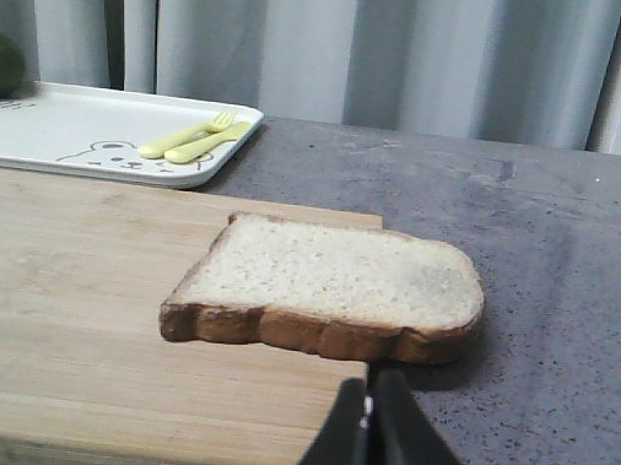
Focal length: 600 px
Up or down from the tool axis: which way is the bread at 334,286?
down

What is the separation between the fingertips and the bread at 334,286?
~6.5 inches

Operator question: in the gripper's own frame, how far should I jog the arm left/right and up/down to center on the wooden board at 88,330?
left 4.8 inches, down 1.9 inches

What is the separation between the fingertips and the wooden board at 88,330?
~7.3 inches

